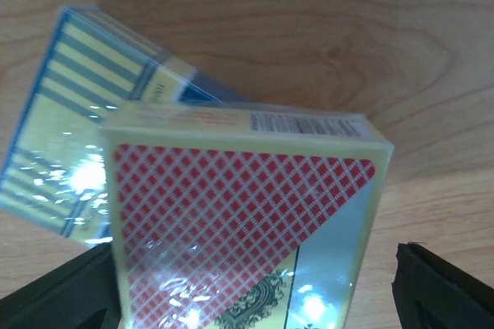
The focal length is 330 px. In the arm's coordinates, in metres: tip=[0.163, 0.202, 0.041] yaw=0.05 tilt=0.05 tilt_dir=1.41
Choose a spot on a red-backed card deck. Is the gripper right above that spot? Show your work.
Red-backed card deck: pixel (236, 203)
Where the gripper would land: (260, 260)
Offset right in the picture: about -0.006 m
Offset up in the picture: about 0.027 m
Picture right, in the arm's axes = (cos(yaw), sin(yaw)) = (cos(0.05), sin(0.05)) = (0.999, 0.050)
Picture up, in the arm's axes = (-sin(yaw), cos(yaw)) = (-0.050, 0.999)
Move = offset right * picture right + offset up * picture up = -0.006 * (0.999, 0.050) + 0.027 * (-0.050, 0.999) = (-0.007, 0.027) m
Target = tip + move = (0.163, 0.202) + (-0.007, 0.027) = (0.156, 0.229) m
Distance to move = sqrt((-0.007)^2 + 0.027^2) = 0.028 m
Lined up (within 0.02 m)? 0.028 >= 0.02, so no
